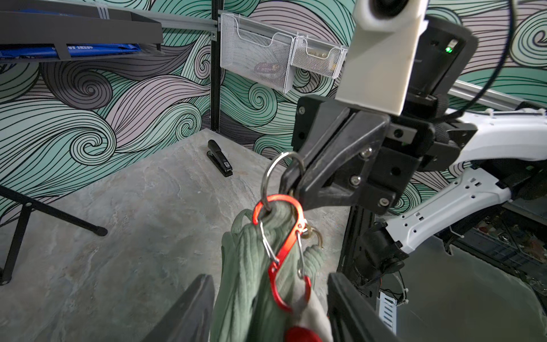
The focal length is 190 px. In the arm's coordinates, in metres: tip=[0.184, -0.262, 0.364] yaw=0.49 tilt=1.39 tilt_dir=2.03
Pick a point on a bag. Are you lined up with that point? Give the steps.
Bag: at (245, 267)
Going straight down, the gripper lands at: (268, 287)
Gap right in the picture ≈ -0.013 m
Gap up in the picture ≈ 0.005 m
Picture right, in the arm's axes = (cos(yaw), sin(yaw)) = (cos(0.49), sin(0.49)) = (0.882, 0.471)
Picture up, in the arm's axes = (-sin(yaw), cos(yaw)) = (-0.471, 0.882)
Move = gap right × picture right + gap up × picture up = -0.013 × (0.882, 0.471) + 0.005 × (-0.471, 0.882) = (-0.014, -0.002) m
Goal = tip + move = (0.184, -0.262) + (-0.014, -0.002) = (0.170, -0.264) m
Distance to move = √((-0.014)² + (-0.002)²) = 0.014 m
Lined up (within 0.02 m)? 0.014 < 0.02, so yes
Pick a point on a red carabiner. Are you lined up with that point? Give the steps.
Red carabiner: at (287, 242)
Going straight down, the gripper lands at: (268, 287)
Gap right in the picture ≈ 0.007 m
Gap up in the picture ≈ 0.015 m
Picture right, in the arm's axes = (cos(yaw), sin(yaw)) = (cos(0.49), sin(0.49)) = (0.882, 0.471)
Picture up, in the arm's axes = (-sin(yaw), cos(yaw)) = (-0.471, 0.882)
Move = gap right × picture right + gap up × picture up = 0.007 × (0.882, 0.471) + 0.015 × (-0.471, 0.882) = (-0.001, 0.017) m
Goal = tip + move = (0.184, -0.262) + (-0.001, 0.017) = (0.183, -0.245) m
Distance to move = √((-0.001)² + 0.017²) = 0.017 m
Lined up (within 0.02 m)? 0.017 < 0.02, so yes
